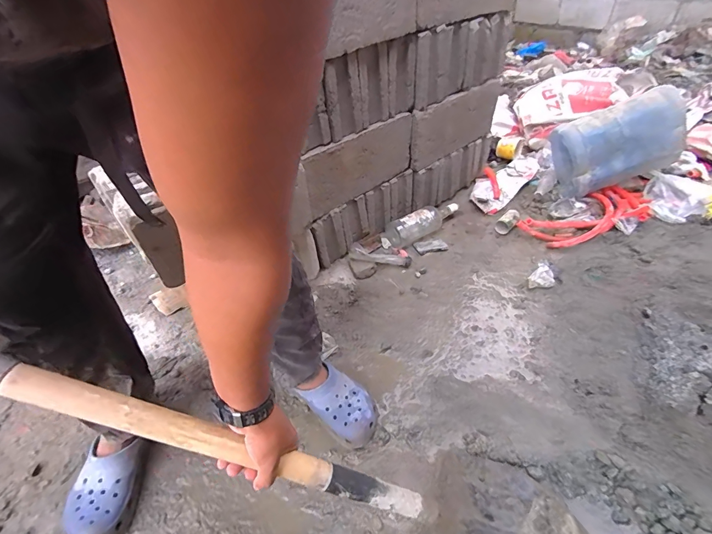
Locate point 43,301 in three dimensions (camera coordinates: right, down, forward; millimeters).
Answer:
(-406, 45, 471)

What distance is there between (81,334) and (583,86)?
6.429 feet

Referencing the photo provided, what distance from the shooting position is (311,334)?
2.345 feet

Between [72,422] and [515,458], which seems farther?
[72,422]

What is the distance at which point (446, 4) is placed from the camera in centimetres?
90.9

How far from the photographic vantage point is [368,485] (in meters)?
0.533

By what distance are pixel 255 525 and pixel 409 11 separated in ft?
3.807

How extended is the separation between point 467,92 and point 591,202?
22.56 inches

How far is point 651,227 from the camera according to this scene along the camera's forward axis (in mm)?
1096

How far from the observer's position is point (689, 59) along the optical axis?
186.6 centimetres

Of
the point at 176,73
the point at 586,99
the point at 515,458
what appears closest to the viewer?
the point at 176,73

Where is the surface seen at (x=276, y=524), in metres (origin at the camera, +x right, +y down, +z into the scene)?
(-0.149, 0.482, 0.678)

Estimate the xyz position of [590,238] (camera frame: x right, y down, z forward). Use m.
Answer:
(0.741, -0.089, 1.144)

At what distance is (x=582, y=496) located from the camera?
0.663m

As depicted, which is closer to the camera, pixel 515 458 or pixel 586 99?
pixel 515 458

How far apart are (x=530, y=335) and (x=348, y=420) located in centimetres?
51.0

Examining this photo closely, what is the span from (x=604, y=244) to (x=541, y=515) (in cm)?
82.9

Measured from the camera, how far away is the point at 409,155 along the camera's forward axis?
114.4 cm

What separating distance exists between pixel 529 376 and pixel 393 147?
0.721 metres

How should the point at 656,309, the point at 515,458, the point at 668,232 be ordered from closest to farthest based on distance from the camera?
1. the point at 515,458
2. the point at 656,309
3. the point at 668,232

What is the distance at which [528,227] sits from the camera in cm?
122.4

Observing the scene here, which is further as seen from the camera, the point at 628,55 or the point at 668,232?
the point at 628,55

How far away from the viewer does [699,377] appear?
0.652m
